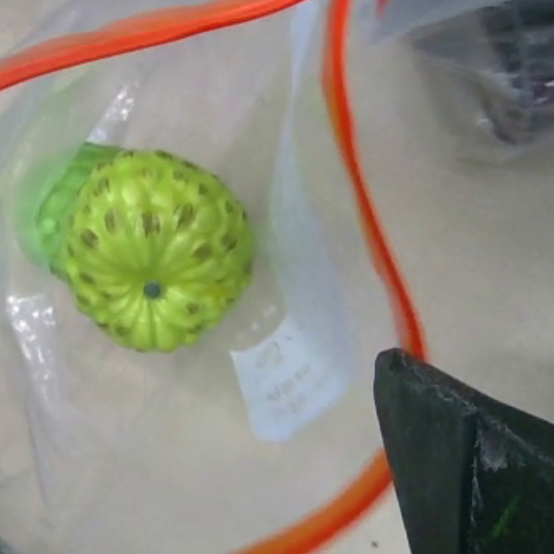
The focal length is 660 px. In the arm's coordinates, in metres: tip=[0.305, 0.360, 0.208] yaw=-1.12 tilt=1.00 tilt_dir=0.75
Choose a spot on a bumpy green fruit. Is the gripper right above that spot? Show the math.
Bumpy green fruit: pixel (156, 260)
Where the gripper would land: (344, 341)
Offset right in the picture: about -0.044 m
Offset up in the picture: about 0.033 m
Picture right, in the arm's axes = (cos(yaw), sin(yaw)) = (cos(-1.12), sin(-1.12)) = (0.436, -0.900)
Picture up, in the arm's axes = (-sin(yaw), cos(yaw)) = (0.900, 0.436)
Move = offset right * picture right + offset up * picture up = -0.044 * (0.436, -0.900) + 0.033 * (0.900, 0.436) = (0.011, 0.054) m
Goal = tip + move = (0.305, 0.360) + (0.011, 0.054) = (0.316, 0.414) m
Length of the move = sqrt(0.011^2 + 0.054^2) = 0.055 m
Lined up (within 0.02 m)? 0.055 >= 0.02, so no
